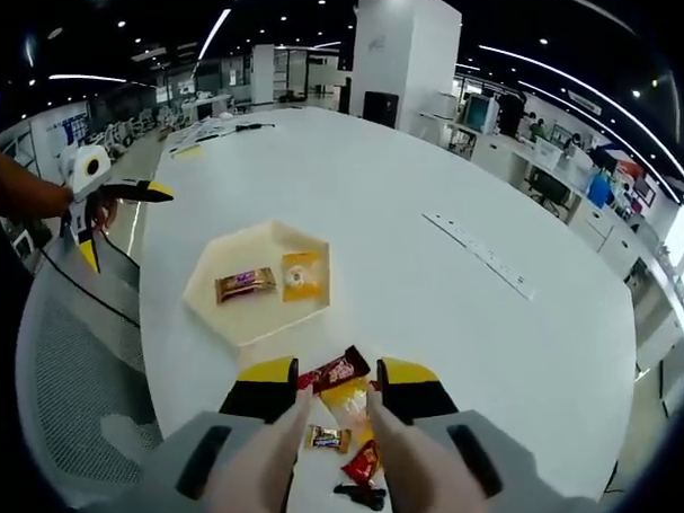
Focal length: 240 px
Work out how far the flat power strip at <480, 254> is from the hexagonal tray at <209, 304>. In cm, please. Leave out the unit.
48.3

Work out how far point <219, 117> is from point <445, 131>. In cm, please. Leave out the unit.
301.2

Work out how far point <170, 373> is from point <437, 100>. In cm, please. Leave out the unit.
293.5

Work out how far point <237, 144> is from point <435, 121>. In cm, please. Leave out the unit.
290.9

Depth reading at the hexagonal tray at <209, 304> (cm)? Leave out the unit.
28.7

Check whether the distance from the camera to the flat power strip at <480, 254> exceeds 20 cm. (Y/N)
Y

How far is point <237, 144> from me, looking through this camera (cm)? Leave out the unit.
82.6

